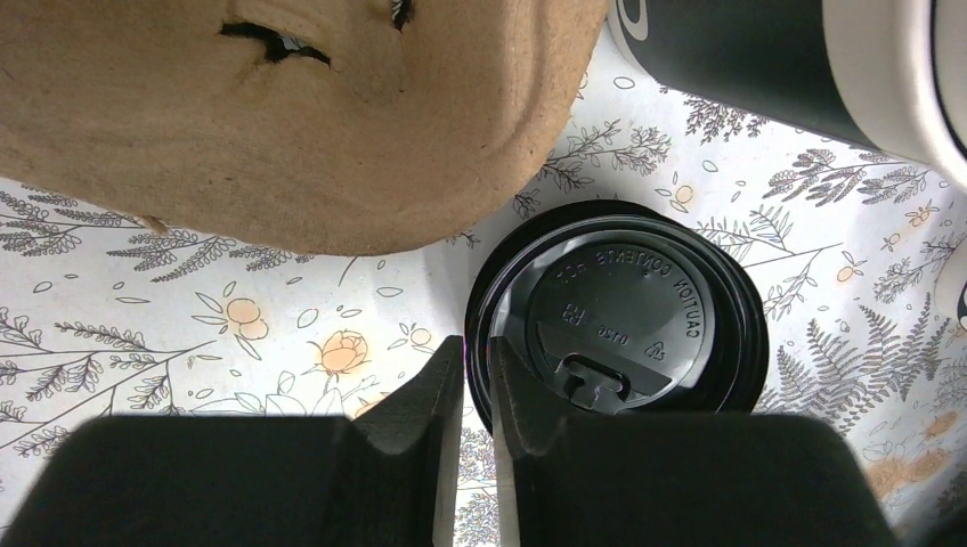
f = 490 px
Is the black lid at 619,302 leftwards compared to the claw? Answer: no
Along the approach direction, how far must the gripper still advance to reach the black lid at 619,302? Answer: 1.2 centimeters
